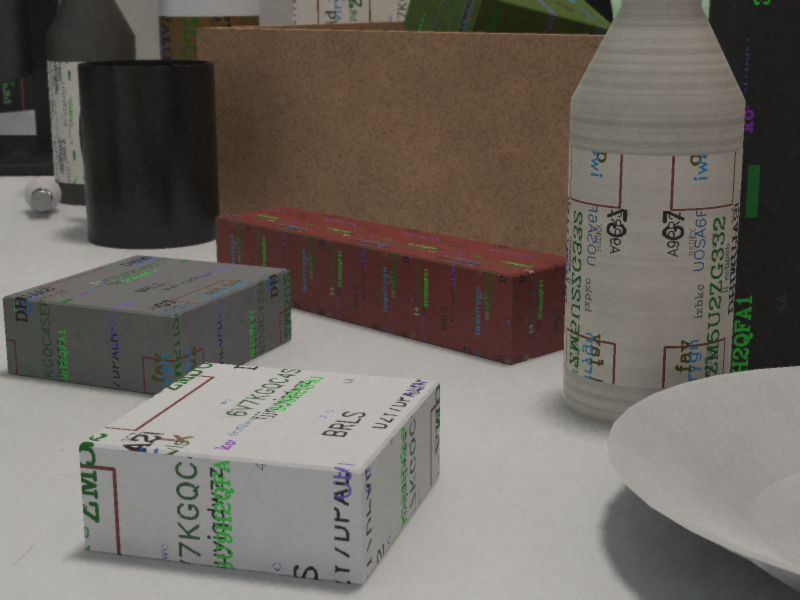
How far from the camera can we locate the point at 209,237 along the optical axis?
0.758m

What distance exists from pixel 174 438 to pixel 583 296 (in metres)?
0.160

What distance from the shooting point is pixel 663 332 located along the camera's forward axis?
0.423 m

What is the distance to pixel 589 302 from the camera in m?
0.433

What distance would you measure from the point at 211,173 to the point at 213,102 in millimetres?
41

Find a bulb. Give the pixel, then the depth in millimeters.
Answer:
(42, 194), 831 millimeters

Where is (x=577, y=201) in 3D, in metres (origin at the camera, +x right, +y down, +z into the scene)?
(0.059, -0.033, 0.432)

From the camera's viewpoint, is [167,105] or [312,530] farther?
[167,105]

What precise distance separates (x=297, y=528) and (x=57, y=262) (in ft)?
1.383

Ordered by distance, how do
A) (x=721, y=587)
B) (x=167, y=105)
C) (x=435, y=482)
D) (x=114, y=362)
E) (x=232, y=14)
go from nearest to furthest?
(x=721, y=587) → (x=435, y=482) → (x=114, y=362) → (x=167, y=105) → (x=232, y=14)

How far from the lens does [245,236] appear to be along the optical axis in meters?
0.616

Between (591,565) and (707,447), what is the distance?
2.66 inches

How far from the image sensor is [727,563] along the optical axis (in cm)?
33.2

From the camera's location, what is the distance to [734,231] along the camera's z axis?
0.429 meters

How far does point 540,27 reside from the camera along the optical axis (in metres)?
0.767

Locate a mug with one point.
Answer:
(149, 152)

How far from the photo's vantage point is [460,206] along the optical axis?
725mm

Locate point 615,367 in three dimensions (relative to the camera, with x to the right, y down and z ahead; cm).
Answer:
(7.1, 2.2, 43.0)

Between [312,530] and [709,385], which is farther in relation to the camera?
[709,385]
